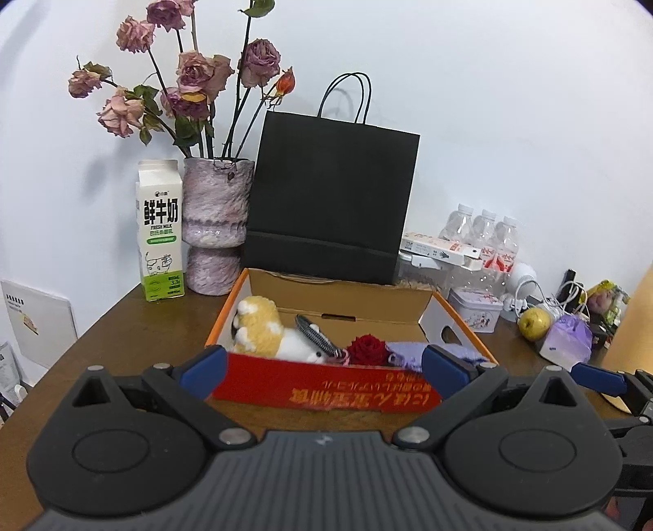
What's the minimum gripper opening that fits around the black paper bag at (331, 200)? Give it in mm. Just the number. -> 251
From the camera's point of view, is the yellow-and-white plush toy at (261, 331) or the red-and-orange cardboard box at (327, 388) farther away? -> yellow-and-white plush toy
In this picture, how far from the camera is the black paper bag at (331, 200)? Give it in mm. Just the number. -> 475
